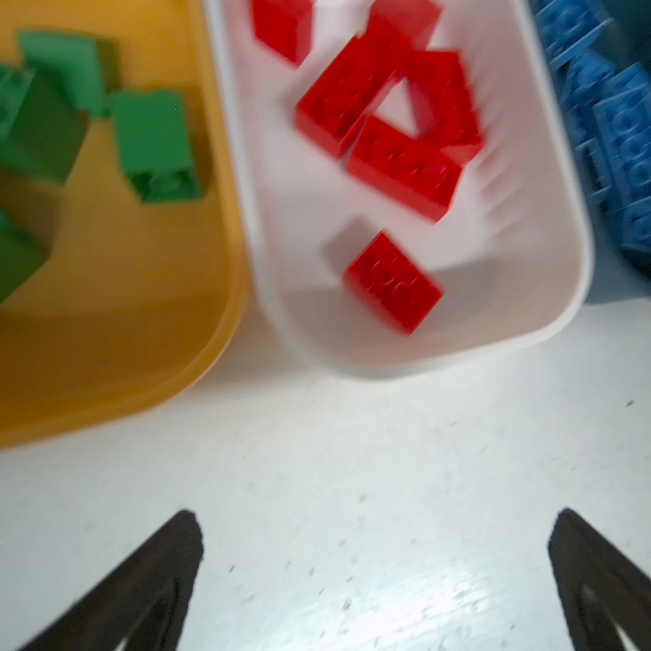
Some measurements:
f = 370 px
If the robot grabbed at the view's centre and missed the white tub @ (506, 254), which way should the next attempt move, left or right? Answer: Right.
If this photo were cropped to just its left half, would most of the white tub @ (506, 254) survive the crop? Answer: No.
